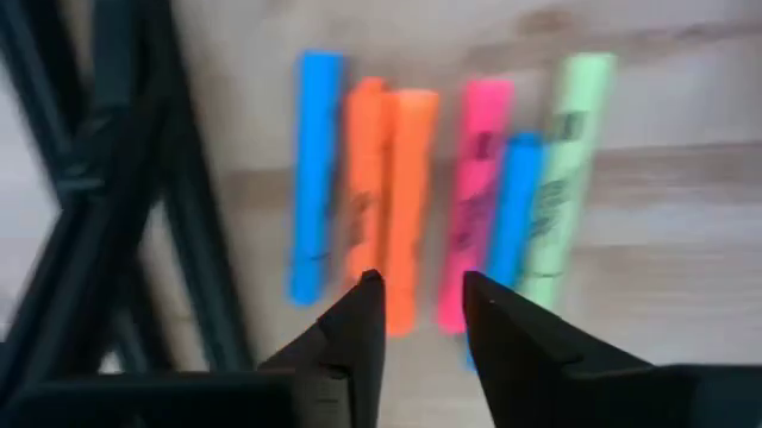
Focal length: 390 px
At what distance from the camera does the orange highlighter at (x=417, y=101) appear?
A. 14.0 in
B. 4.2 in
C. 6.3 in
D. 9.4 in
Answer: C
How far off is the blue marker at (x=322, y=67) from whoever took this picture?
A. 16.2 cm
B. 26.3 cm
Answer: A
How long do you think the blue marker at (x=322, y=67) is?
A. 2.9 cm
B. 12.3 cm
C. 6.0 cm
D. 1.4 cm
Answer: B
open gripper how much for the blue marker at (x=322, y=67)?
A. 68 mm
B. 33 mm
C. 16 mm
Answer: C
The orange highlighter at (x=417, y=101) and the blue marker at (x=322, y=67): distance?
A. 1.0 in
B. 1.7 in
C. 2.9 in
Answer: B
